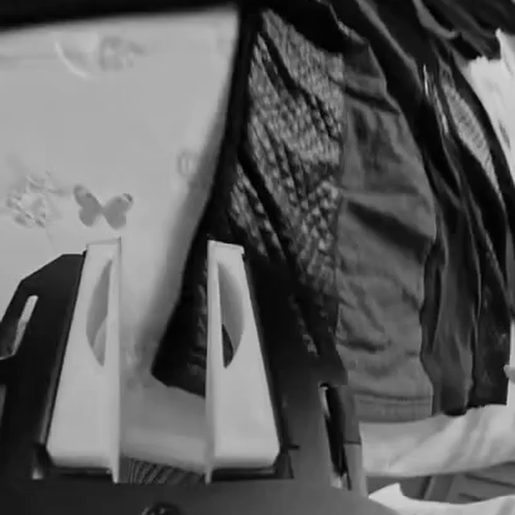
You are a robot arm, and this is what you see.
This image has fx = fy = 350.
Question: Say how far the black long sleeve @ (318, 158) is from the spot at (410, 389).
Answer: 12.3 inches

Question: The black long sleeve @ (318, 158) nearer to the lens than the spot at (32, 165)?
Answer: no

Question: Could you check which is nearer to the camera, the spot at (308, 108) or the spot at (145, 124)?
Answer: the spot at (145, 124)

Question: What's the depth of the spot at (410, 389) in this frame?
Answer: 17.1 inches

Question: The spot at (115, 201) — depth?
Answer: 11.5 inches

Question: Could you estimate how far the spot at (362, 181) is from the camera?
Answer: 17.7 inches

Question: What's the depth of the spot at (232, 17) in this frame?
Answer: 16.5 inches

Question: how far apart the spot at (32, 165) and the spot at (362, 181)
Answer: 15.0 inches

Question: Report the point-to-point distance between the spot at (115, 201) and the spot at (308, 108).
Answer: 10.4 inches

